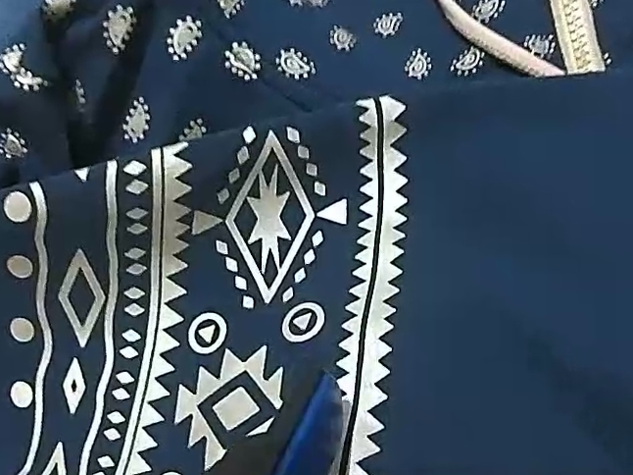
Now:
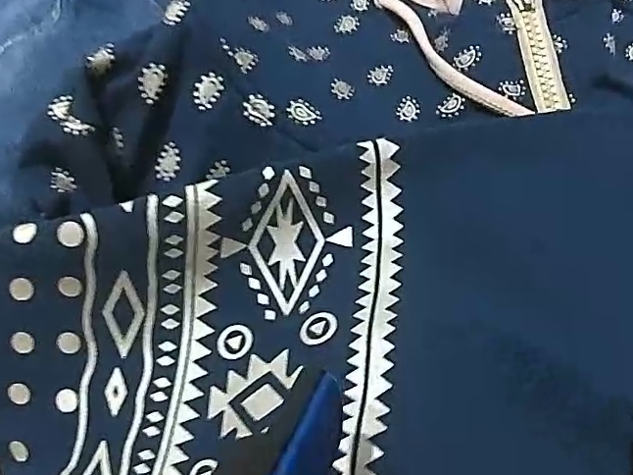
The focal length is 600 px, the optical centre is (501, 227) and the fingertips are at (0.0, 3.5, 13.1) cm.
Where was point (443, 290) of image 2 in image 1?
[448, 272]
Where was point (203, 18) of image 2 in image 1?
out of view
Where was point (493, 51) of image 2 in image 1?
[518, 1]
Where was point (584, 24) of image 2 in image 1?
out of view
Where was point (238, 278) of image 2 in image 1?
[213, 258]
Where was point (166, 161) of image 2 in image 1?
[134, 119]
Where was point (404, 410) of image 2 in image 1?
[399, 425]
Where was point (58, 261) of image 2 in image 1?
[5, 238]
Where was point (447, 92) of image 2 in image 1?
[464, 45]
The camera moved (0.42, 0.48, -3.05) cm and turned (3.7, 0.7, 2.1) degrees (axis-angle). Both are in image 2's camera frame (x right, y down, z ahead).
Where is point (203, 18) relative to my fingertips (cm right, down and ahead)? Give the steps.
In image 1: out of view, so can't triangulate
Depth by eye ≈ 17.7 cm
Right of the camera ≈ -10.1 cm
Down from the camera ≈ -7.1 cm
Offset = (right, down, depth) - fingertips = (-10.1, -7.1, 17.7) - (0.0, 3.5, 13.1) = (-10.1, -10.6, 4.6) cm
Between the fingers? no
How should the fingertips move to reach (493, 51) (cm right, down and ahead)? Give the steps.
In image 1: (518, 1)
Lens distortion: too large to triangulate
Depth by eye ≈ 23.2 cm
Right of the camera ≈ -0.3 cm
Down from the camera ≈ -7.0 cm
Offset = (right, down, depth) - fingertips = (-0.3, -7.0, 23.2) - (0.0, 3.5, 13.1) = (-0.3, -10.5, 10.1) cm
Between the fingers? no
